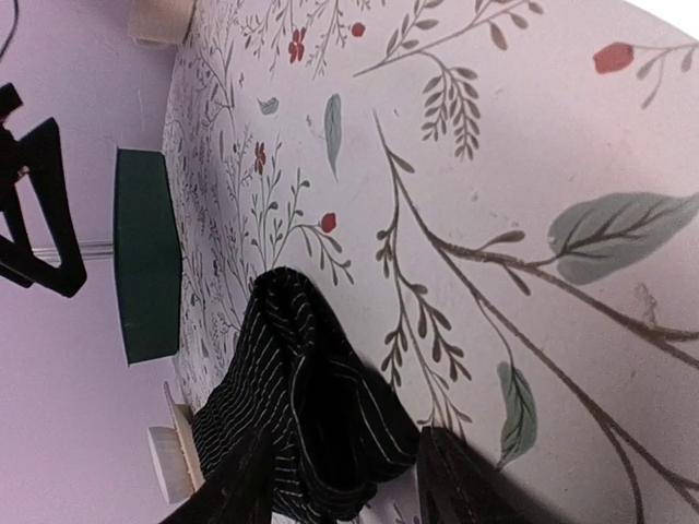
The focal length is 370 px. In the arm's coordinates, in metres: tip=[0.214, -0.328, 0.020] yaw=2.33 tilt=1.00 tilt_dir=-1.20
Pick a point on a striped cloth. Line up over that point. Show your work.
Striped cloth: at (318, 405)
Where the gripper would land: (382, 430)
Error right in the picture ≈ -0.018 m
Error up in the picture ≈ 0.004 m
Picture right, in the arm's axes = (cos(yaw), sin(yaw)) = (cos(2.33), sin(2.33)) = (-0.688, 0.725)
Picture up, in the arm's axes = (-sin(yaw), cos(yaw)) = (-0.725, -0.688)
Move = error right · picture right + error up · picture up = -0.018 · (-0.688, 0.725) + 0.004 · (-0.725, -0.688) = (0.009, -0.016) m
Target = tip + move = (0.214, -0.328) + (0.009, -0.016) = (0.223, -0.344) m
Distance to move = √(0.009² + (-0.016)²) = 0.018 m
Already lined up (within 0.02 m)? 0.018 < 0.02, so yes
